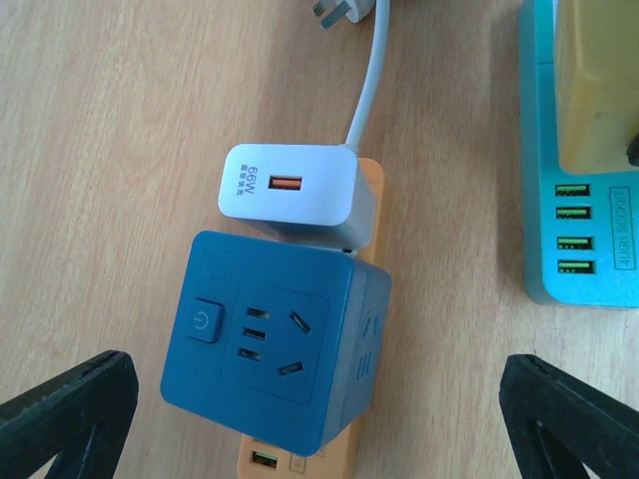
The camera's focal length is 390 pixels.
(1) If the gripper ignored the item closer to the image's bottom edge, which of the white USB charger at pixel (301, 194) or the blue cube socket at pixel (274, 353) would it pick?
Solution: the white USB charger
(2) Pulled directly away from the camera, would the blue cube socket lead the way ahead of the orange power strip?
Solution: no
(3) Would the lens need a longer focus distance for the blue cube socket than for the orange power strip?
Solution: no
